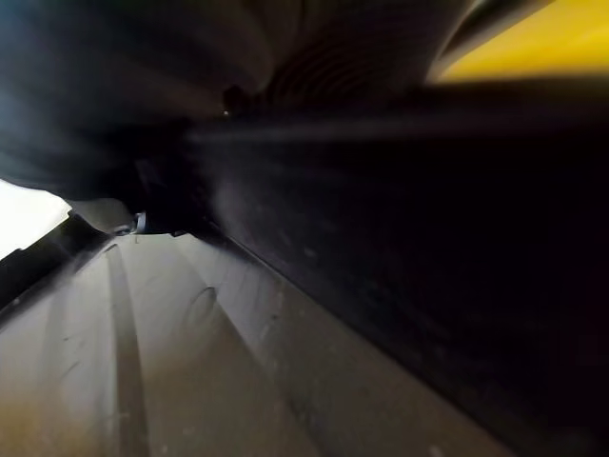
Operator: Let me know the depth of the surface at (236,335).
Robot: 7.8 cm
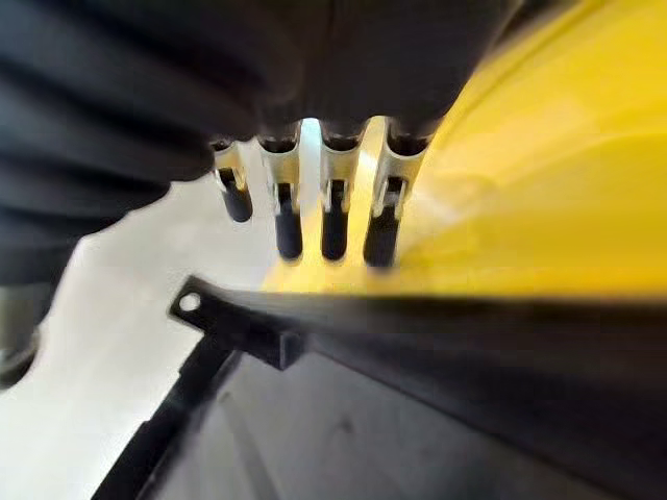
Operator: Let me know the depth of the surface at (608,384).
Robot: 6.6 cm
